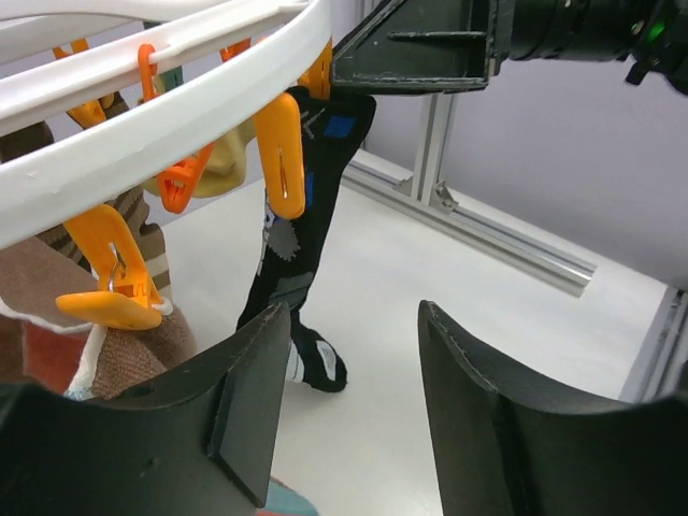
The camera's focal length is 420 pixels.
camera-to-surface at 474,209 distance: 80.2 centimeters
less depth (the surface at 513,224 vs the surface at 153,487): the surface at 153,487
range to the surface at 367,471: 43.7 centimeters
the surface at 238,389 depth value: 8.6 centimeters
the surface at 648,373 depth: 54.0 centimeters
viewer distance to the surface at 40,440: 3.8 centimeters
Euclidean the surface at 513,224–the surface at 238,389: 74.5 centimeters
